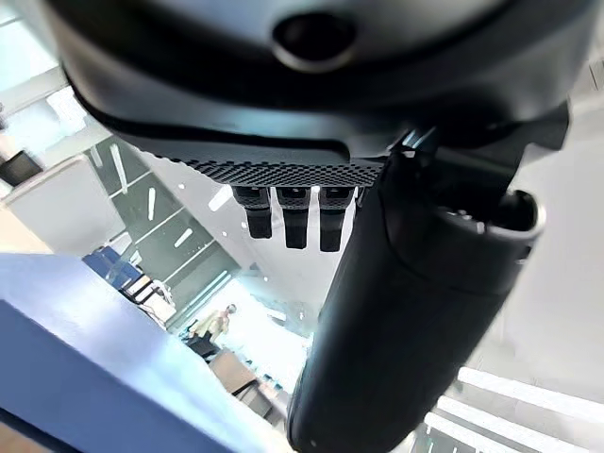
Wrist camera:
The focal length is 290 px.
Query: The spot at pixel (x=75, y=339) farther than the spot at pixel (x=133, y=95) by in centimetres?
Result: Roughly 11.1 centimeters.
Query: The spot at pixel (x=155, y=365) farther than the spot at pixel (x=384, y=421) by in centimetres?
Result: Roughly 15.8 centimeters.
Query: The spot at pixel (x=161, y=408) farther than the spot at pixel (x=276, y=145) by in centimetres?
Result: Roughly 10.4 centimeters.
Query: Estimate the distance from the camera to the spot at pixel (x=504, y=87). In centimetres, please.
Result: Roughly 4.8 centimeters.
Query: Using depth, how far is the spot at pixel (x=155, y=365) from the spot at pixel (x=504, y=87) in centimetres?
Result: Roughly 27.7 centimeters.
